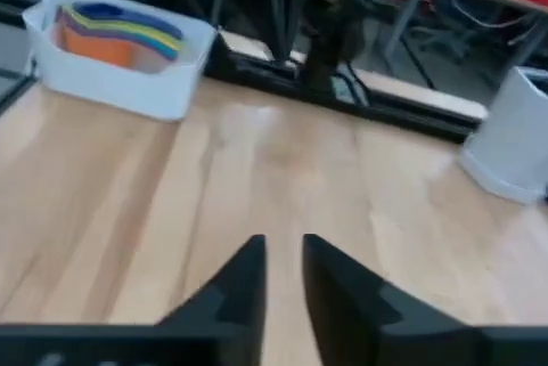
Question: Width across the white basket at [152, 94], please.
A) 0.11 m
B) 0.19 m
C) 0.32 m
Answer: B)

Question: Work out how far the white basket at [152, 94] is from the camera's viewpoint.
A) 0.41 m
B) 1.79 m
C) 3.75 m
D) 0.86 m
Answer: A)

